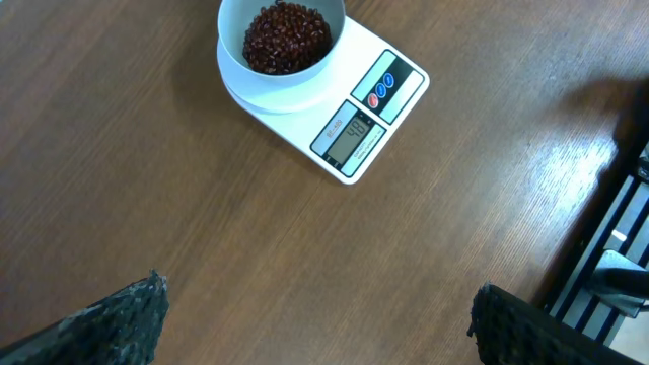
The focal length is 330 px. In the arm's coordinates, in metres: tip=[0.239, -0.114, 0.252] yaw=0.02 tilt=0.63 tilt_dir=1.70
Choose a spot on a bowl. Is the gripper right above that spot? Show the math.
Bowl: at (235, 19)
Spot straight below the gripper: (344, 255)
Gap right in the image ≈ -0.106 m
Gap up in the image ≈ 0.235 m
Image right, in the arm's axes = (cos(yaw), sin(yaw)) = (cos(0.02), sin(0.02)) = (1.000, 0.020)
Image up, in the arm's axes = (-sin(yaw), cos(yaw)) = (-0.020, 1.000)
Move = gap right * image right + gap up * image up = -0.106 * (1.000, 0.020) + 0.235 * (-0.020, 1.000) = (-0.111, 0.233) m
Goal = tip + move = (0.239, -0.114) + (-0.111, 0.233) = (0.128, 0.119) m
Length of the move = sqrt((-0.111)^2 + 0.233^2) = 0.258 m
Lined up (within 0.02 m)? 0.258 >= 0.02, so no
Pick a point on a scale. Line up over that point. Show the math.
Scale: at (337, 115)
Spot straight below the gripper: (344, 255)
Gap right in the image ≈ -0.006 m
Gap up in the image ≈ 0.149 m
Image right, in the arm's axes = (cos(yaw), sin(yaw)) = (cos(0.02), sin(0.02)) = (1.000, 0.020)
Image up, in the arm's axes = (-sin(yaw), cos(yaw)) = (-0.020, 1.000)
Move = gap right * image right + gap up * image up = -0.006 * (1.000, 0.020) + 0.149 * (-0.020, 1.000) = (-0.009, 0.149) m
Goal = tip + move = (0.239, -0.114) + (-0.009, 0.149) = (0.230, 0.035) m
Length of the move = sqrt((-0.009)^2 + 0.149^2) = 0.149 m
Already lined up (within 0.02 m)? 0.149 >= 0.02, so no
